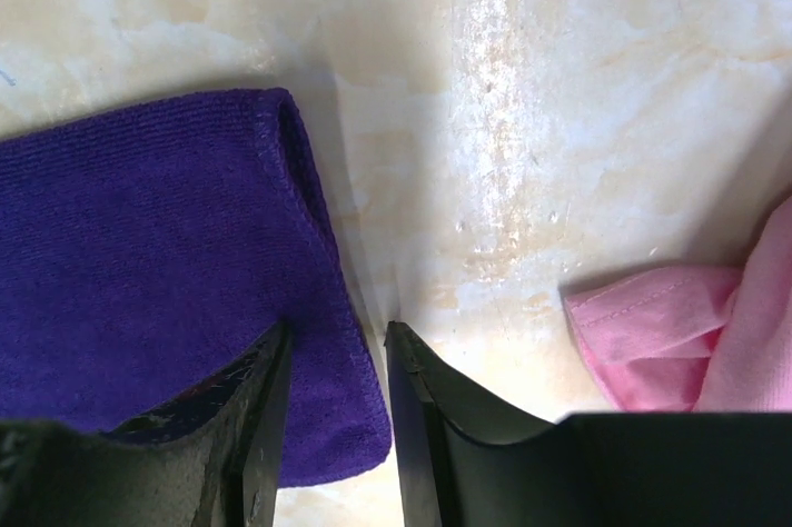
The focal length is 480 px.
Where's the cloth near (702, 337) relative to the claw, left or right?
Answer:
Right
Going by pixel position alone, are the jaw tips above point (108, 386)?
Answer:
Yes
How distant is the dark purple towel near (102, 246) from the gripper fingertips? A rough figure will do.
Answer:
7cm
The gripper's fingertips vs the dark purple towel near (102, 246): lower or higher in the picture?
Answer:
Lower
